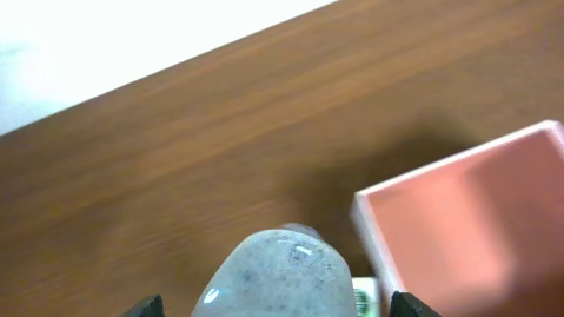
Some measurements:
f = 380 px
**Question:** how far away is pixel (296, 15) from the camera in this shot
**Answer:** 21.0 inches.

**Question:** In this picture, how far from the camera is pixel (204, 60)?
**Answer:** 20.8 inches.

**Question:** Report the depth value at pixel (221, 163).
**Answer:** 18.6 inches.

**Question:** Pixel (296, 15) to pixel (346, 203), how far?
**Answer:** 10.6 inches.

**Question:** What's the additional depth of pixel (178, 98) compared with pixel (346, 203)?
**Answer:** 3.0 inches.

